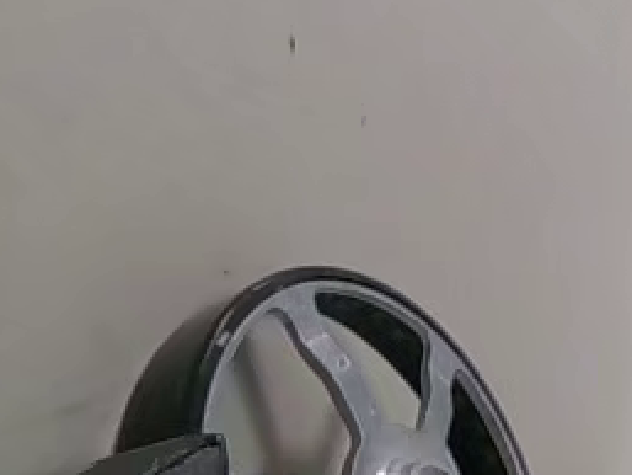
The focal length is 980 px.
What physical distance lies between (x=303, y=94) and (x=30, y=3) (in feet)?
0.205

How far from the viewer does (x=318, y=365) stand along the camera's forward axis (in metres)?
0.137

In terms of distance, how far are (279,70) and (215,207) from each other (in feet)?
0.116

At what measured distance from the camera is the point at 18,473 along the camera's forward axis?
0.354ft

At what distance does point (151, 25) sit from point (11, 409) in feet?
0.190

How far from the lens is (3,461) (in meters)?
0.107

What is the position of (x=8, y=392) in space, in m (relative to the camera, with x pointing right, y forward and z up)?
(-0.033, 0.109, -0.017)

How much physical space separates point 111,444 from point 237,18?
73 millimetres

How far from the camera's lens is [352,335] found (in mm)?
145

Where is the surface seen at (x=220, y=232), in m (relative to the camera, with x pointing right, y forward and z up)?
(-0.014, 0.146, 0.000)

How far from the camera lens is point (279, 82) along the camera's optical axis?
0.169 m

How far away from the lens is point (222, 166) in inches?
5.88

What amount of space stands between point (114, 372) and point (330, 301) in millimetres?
37

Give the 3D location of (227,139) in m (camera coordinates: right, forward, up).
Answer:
(-0.013, 0.152, 0.014)

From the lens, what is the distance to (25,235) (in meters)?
0.115

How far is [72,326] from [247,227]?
4.1 centimetres

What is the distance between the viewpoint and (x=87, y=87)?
0.127m

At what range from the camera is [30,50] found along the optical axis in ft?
0.395
